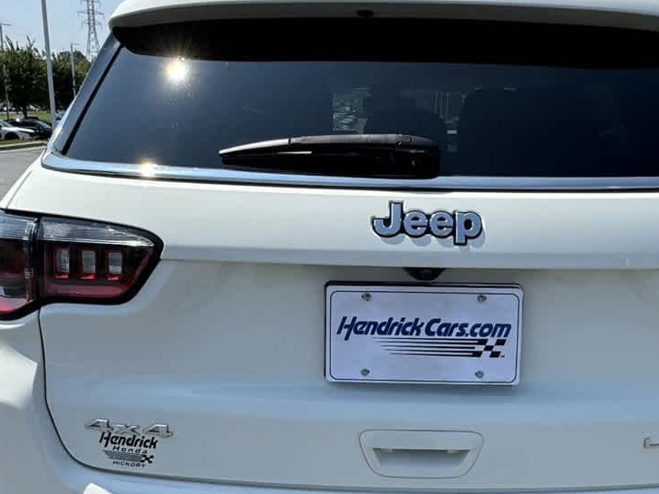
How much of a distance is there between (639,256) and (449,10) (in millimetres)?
708

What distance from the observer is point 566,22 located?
198 centimetres

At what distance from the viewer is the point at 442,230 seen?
162 centimetres

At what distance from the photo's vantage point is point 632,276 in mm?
1655

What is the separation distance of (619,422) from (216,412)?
2.63 feet

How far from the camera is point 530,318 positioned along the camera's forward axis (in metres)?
1.65

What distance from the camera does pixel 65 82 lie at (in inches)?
3277

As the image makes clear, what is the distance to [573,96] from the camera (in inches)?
75.0

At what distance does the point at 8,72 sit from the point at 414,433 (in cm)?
7596

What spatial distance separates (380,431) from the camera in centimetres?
164

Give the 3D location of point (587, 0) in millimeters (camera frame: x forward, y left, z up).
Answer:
(1963, -585, 550)

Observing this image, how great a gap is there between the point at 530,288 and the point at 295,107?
0.64 meters

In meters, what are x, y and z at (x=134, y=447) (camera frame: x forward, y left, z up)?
(1.71, 0.39, -0.41)

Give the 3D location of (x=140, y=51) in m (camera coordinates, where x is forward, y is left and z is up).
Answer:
(2.10, 0.44, 0.45)

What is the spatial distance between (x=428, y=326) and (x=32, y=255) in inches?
31.7

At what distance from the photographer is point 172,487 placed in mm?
1699

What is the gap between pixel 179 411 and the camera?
5.54 ft
